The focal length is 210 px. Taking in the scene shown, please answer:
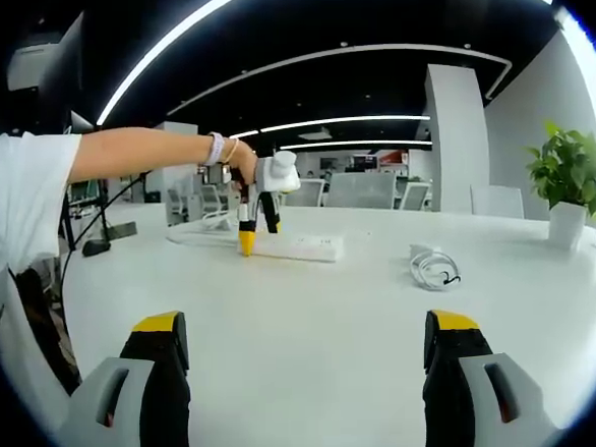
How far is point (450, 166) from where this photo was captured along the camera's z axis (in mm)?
2131

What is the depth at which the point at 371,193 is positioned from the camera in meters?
1.21

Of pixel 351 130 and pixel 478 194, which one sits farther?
pixel 351 130

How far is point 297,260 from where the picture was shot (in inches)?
15.80

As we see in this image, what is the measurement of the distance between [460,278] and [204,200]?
3.82 m

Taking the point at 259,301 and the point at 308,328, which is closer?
the point at 308,328

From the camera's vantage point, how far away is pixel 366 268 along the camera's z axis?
350 millimetres

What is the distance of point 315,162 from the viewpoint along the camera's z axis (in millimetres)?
4966

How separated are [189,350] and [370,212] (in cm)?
96.5

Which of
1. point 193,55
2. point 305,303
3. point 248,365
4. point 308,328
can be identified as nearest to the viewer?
point 248,365

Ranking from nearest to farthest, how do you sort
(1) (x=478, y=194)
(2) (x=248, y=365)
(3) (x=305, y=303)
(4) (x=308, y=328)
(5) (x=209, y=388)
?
(5) (x=209, y=388) → (2) (x=248, y=365) → (4) (x=308, y=328) → (3) (x=305, y=303) → (1) (x=478, y=194)

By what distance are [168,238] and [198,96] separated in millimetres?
3811

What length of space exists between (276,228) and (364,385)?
0.41m

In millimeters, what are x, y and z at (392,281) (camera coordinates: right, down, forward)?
(140, 87, 292)

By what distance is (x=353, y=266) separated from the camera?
1.188 ft

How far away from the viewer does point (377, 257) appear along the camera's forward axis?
398 mm

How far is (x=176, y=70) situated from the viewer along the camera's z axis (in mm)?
2281

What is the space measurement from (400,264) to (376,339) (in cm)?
22.1

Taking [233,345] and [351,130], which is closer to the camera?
[233,345]

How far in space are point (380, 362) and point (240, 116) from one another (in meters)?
5.11

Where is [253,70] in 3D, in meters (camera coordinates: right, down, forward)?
(-0.699, -2.327, 2.642)

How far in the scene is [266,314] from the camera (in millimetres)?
225

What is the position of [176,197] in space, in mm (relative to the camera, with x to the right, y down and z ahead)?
(-2525, -544, 3944)
